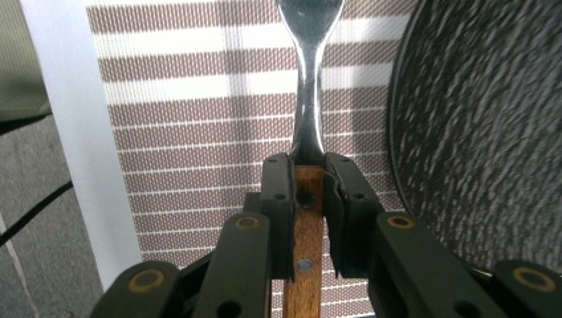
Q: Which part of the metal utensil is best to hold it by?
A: Its wooden handle
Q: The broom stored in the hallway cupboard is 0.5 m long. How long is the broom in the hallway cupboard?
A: The broom is 0.5 m long.
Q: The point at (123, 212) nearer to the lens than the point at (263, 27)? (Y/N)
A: N
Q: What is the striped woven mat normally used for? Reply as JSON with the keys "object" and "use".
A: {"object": "striped woven mat", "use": "protecting the table under dishes and cutlery"}
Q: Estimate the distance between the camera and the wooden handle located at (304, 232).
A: 3.7in
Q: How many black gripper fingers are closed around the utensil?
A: Two fingers
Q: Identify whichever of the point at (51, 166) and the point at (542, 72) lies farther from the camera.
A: the point at (51, 166)
